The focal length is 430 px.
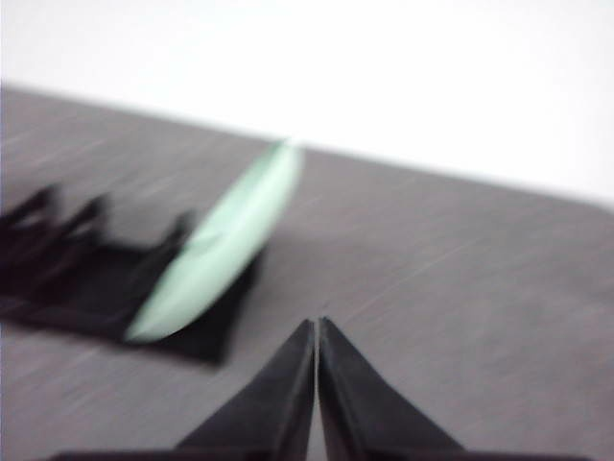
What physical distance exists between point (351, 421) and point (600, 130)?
75.3cm

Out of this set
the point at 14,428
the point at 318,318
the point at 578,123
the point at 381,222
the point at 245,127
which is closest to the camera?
the point at 14,428

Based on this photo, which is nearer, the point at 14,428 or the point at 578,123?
the point at 14,428

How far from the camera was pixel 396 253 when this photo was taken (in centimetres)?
54.9

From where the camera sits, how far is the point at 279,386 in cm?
8.5

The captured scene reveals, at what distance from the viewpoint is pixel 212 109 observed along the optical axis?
768 millimetres

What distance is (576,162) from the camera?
2.288ft

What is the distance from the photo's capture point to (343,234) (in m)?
0.568

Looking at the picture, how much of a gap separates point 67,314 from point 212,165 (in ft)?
1.099

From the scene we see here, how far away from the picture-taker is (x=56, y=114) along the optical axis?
0.734 m

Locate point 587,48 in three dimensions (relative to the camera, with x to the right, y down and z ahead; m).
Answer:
(0.385, -0.256, 0.614)

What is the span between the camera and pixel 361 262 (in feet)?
1.719

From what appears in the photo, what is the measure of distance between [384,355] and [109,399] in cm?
23.6

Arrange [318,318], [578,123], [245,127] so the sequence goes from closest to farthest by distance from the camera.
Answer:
[318,318]
[578,123]
[245,127]

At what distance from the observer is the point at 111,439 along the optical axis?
1.027ft

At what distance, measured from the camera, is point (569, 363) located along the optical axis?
43.4 centimetres

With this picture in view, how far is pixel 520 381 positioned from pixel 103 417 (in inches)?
14.11

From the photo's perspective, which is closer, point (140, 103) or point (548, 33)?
point (548, 33)

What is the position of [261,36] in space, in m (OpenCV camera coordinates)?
(-0.085, -0.305, 0.687)

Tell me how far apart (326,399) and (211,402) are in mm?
279

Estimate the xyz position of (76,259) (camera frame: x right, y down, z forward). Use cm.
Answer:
(-23.8, 3.0, 43.5)

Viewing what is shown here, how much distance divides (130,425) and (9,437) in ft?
0.266

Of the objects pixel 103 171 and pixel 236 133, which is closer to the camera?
pixel 103 171
